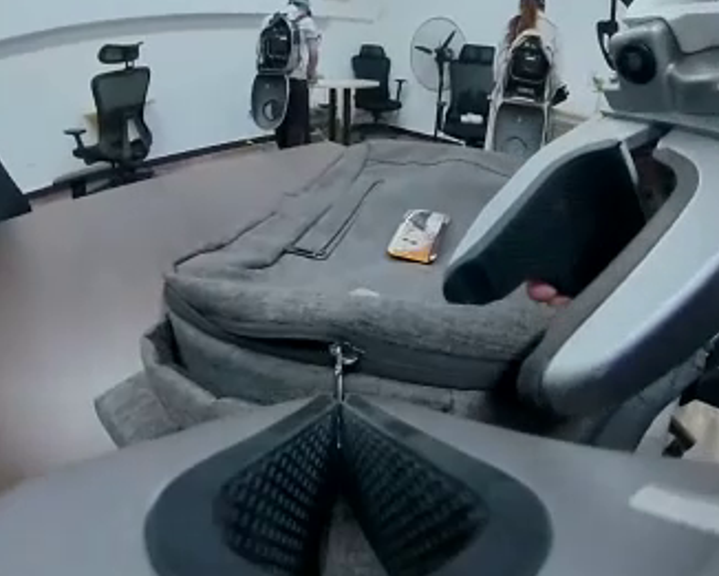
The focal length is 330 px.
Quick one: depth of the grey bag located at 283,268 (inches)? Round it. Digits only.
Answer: 10
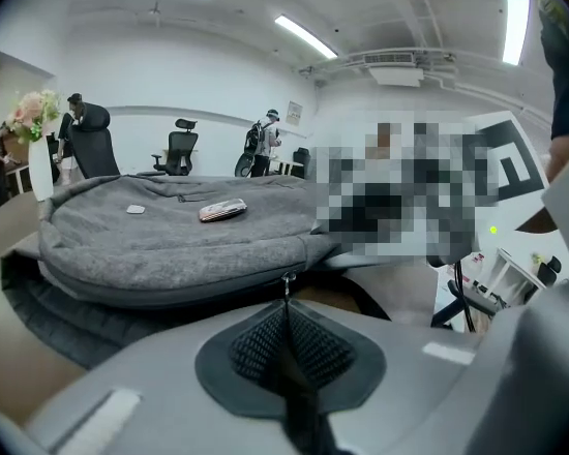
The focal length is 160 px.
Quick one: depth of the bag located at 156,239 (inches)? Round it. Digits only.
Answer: 5
